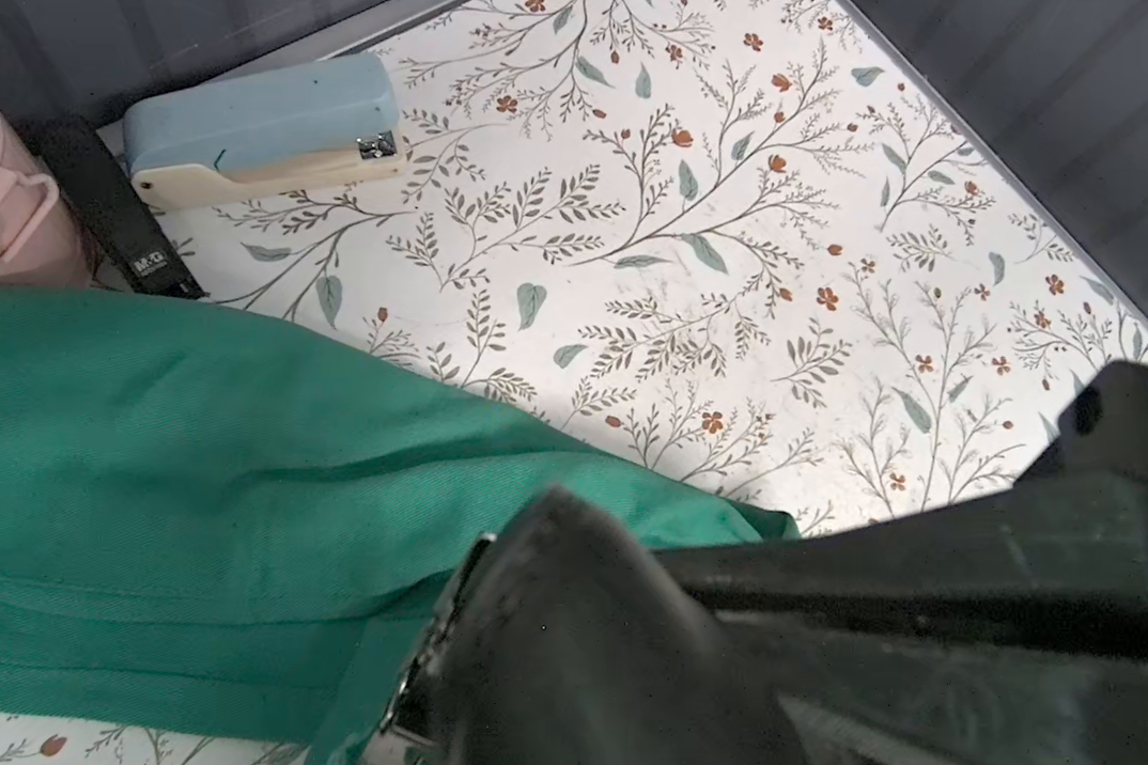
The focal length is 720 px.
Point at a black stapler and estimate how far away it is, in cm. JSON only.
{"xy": [126, 216], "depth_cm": 37.3}
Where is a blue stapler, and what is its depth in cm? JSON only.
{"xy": [260, 130], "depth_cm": 39.5}
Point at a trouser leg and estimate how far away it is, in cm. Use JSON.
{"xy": [14, 483], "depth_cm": 34.1}
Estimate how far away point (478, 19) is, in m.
0.518
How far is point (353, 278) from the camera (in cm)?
43.0
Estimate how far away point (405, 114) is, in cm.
47.7
